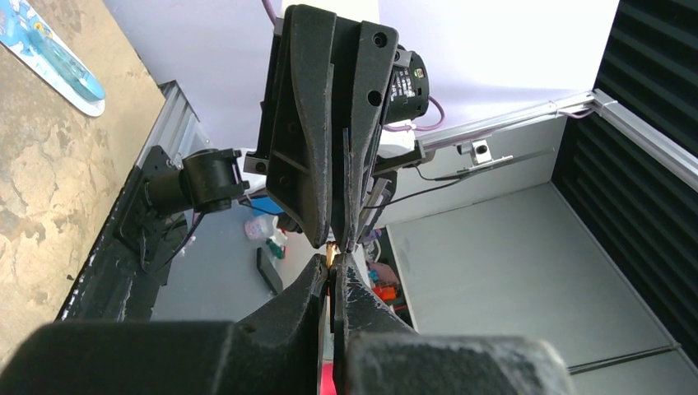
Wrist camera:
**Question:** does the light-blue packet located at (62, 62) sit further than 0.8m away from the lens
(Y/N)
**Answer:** N

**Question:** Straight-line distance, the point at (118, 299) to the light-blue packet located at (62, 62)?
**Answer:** Approximately 0.29m

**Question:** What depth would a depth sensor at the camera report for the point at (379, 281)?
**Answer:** Approximately 3.10m

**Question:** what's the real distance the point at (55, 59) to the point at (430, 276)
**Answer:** Approximately 3.01m

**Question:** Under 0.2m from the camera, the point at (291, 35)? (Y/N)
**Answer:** Y

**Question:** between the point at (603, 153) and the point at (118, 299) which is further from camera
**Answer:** The point at (603, 153)

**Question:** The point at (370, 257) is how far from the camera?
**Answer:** Approximately 3.27m

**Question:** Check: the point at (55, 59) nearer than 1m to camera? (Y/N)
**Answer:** Y

